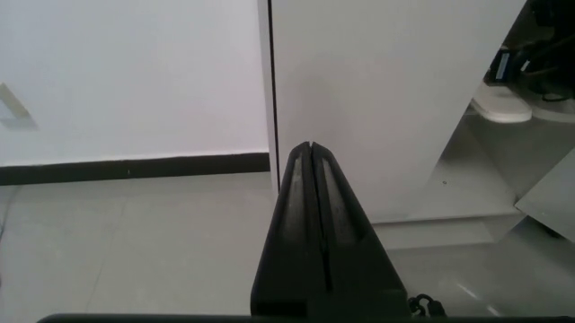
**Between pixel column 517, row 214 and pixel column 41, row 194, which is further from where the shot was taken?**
pixel column 41, row 194

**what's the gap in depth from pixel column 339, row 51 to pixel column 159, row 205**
~37.7 centimetres

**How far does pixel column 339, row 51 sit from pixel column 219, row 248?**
~44.9 centimetres

